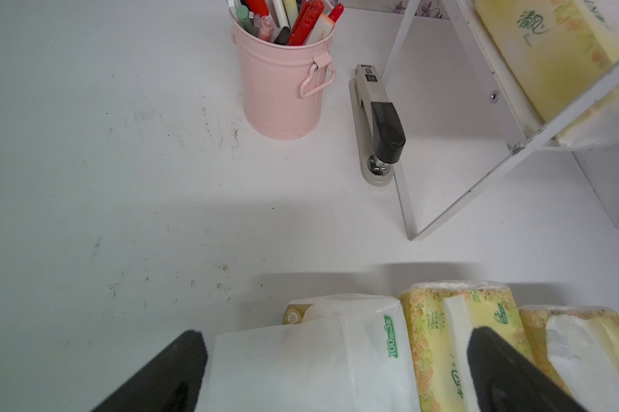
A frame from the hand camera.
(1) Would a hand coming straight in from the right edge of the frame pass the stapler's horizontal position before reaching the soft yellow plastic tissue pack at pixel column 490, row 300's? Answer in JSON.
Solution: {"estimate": "no"}
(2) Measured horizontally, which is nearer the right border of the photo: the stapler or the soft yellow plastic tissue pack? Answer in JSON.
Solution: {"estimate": "the soft yellow plastic tissue pack"}
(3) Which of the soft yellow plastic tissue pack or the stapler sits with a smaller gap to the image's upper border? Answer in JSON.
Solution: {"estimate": "the stapler"}
